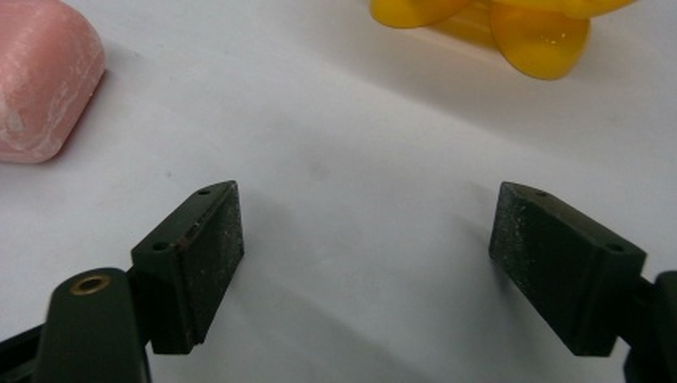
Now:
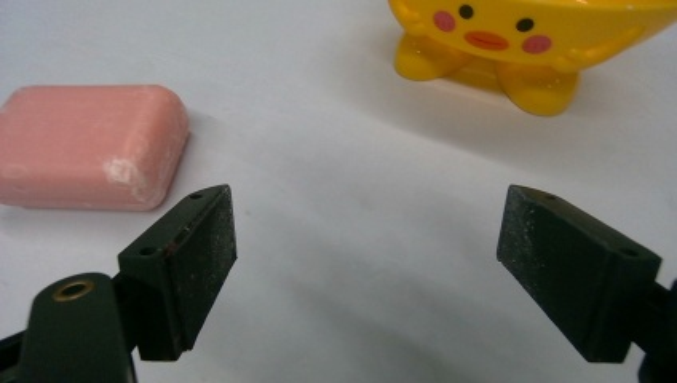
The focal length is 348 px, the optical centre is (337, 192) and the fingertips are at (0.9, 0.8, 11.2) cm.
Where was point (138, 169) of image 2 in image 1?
[7, 105]
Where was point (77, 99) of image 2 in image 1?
out of view
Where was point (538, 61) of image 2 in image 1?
[547, 5]
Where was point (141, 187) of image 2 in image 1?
[14, 130]
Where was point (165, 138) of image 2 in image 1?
[59, 69]
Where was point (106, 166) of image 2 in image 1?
out of view
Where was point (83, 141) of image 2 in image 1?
out of view
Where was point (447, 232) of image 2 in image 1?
[417, 209]
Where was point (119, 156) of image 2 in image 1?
out of view
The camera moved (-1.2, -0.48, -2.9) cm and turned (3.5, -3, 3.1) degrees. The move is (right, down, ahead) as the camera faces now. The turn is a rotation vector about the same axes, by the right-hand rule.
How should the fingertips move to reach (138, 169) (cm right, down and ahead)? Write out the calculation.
Same point in image 1: (7, 105)
Lens distortion: small
With the camera's turn undone = (7, 105) rotated by (-3.5, 3, -3.1) degrees = (40, 147)
Shift in x = 40 − 138 = -98 px
Pixels from centre = 40 − 337 = -297 px
Depth = (focal length × move right − pixels from centre × move ahead) ÷ shift = (348 × (-1.2) − (-297) × (-2.9)) ÷ (-98) = (-417.6 − 861.3) ÷ (-98) = -1278.9 ÷ (-98) = 13.1 cm
Right of the camera = (x − centre x) × depth ÷ focal length = (138 − 337) × 13.1 ÷ 348 = -7.5 cm
Down from the camera = (y − centre y) × depth ÷ focal length = (169 − 192) × 13.1 ÷ 348 = -0.9 cm
From the fingertips = (right, down, depth) − fingertips = (-7.5, -0.9, 13.1) − (0.9, 0.8, 11.2) = (-8.4, -1.7, 1.9) cm
If I closed now, would that point be between the fingertips? no
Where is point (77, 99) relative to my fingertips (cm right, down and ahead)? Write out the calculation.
Same point in image 1: out of view, so can't triangulate
Depth ≈ 14.8 cm
Right of the camera = (x − centre x) × depth ÷ focal length = (77 − 337) × 14.8 ÷ 348 = -11.1 cm
Down from the camera = (y − centre y) × depth ÷ focal length = (99 − 192) × 14.8 ÷ 348 = -4.0 cm
From the fingertips = (right, down, depth) − fingertips = (-11.1, -4.0, 14.8) − (0.9, 0.8, 11.2) = (-12.0, -4.8, 3.6) cm
If I closed now, would that point be between the fingertips? no
